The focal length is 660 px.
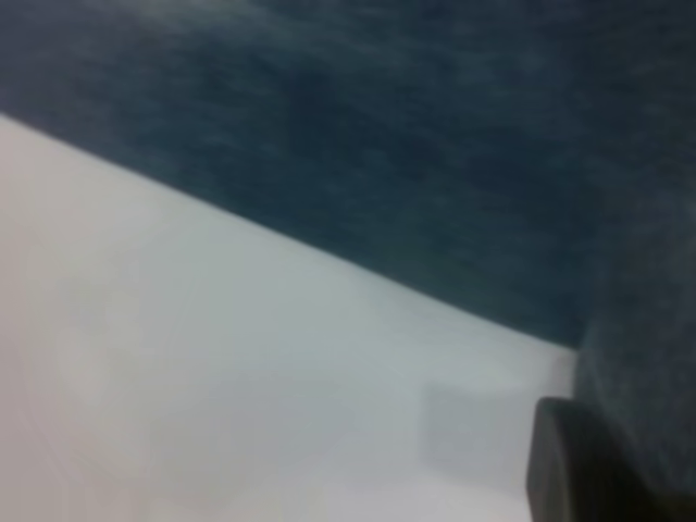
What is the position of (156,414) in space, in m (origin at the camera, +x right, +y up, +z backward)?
(-0.048, -0.038, -0.172)

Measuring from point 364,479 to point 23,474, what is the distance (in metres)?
0.107

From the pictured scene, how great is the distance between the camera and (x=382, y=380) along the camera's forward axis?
0.485 feet

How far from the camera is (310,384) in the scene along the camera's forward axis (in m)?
0.154

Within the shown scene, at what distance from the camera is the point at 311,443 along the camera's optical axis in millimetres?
158

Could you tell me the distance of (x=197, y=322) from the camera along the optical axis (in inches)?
6.32

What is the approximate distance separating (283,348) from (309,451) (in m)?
0.026

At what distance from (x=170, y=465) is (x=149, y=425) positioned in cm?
1.2

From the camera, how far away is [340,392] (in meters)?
0.152

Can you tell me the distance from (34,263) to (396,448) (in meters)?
0.104

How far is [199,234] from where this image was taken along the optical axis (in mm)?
154

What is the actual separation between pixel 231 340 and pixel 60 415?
6.1cm

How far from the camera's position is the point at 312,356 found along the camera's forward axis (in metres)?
0.152

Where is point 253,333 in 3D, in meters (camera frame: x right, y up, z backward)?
(-0.021, -0.016, -0.156)

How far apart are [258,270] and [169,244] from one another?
2.4 centimetres

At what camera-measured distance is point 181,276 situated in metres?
0.159

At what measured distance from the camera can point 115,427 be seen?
17.8cm

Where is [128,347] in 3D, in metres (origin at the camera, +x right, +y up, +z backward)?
(-0.054, -0.021, -0.170)
